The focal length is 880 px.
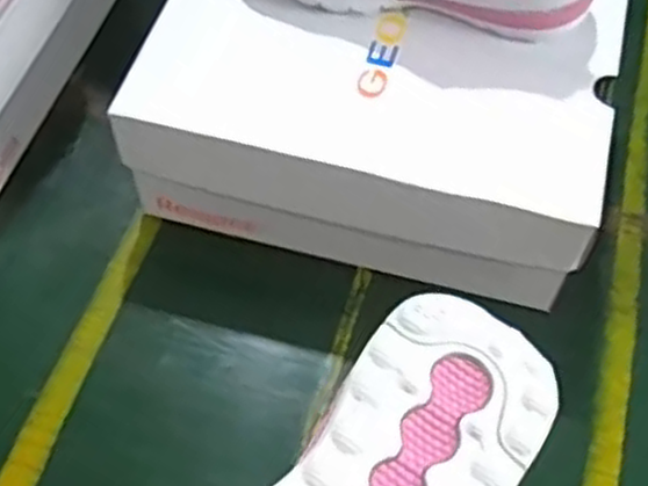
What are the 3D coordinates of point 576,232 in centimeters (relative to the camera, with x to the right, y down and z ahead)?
(15.7, -0.6, 54.4)

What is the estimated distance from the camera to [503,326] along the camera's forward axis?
38.2cm

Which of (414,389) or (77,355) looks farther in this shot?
(77,355)

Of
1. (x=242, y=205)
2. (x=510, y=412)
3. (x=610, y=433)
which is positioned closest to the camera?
(x=510, y=412)

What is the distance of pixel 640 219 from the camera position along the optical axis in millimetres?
672

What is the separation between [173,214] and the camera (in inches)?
25.60

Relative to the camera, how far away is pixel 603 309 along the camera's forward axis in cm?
62.7

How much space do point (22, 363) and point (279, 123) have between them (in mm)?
239

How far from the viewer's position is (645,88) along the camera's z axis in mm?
742

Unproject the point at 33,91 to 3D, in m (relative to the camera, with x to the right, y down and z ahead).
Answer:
(-0.218, -0.114, 0.671)

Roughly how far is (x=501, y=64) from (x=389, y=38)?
0.078 meters

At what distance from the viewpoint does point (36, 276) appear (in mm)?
650

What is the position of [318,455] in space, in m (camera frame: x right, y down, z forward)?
(-0.002, 0.079, 0.329)

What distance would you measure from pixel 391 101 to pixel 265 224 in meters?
0.138

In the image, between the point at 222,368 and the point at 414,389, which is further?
the point at 222,368

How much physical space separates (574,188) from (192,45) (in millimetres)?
270

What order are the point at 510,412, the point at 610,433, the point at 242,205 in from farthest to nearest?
1. the point at 242,205
2. the point at 610,433
3. the point at 510,412

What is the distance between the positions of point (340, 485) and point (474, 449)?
2.24 inches

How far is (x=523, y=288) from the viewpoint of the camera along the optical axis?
60.7cm

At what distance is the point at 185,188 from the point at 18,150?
5.82 inches

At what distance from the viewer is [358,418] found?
1.123 feet

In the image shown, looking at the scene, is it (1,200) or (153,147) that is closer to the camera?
(153,147)

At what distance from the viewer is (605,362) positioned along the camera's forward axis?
1.980 feet
